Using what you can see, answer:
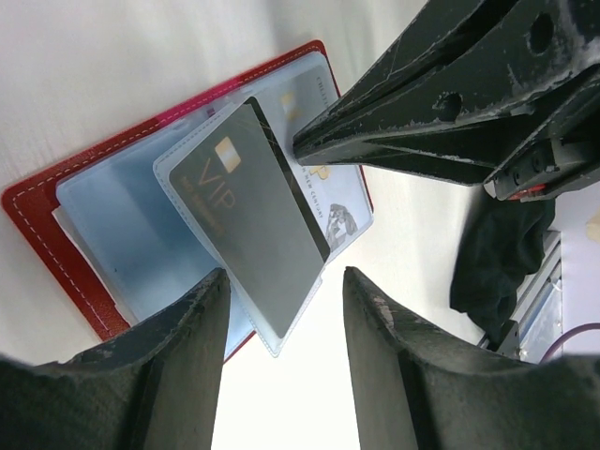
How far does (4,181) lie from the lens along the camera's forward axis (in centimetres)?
12.0

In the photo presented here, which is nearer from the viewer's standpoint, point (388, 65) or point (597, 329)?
point (388, 65)

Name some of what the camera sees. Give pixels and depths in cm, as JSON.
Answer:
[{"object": "red card holder", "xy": [56, 220], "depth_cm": 12.6}, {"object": "black card", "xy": [252, 220], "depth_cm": 16.5}]

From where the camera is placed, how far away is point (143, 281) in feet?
0.474

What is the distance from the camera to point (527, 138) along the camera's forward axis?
0.409 ft

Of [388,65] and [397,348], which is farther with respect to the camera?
[388,65]

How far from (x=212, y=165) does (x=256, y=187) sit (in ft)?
0.076

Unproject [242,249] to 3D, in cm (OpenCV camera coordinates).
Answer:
(-2.3, 1.0, 16.1)

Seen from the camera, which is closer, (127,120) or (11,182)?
(11,182)

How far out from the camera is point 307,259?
0.190m

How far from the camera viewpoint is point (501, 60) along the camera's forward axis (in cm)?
10.3

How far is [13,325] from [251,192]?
0.304 ft

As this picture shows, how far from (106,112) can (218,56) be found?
0.055 m

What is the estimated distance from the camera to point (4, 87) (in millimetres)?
118

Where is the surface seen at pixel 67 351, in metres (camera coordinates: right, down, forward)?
(-0.080, 0.043, 0.136)

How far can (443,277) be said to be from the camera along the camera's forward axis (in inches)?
13.17

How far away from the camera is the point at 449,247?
337mm

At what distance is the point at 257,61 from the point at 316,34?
0.045 metres
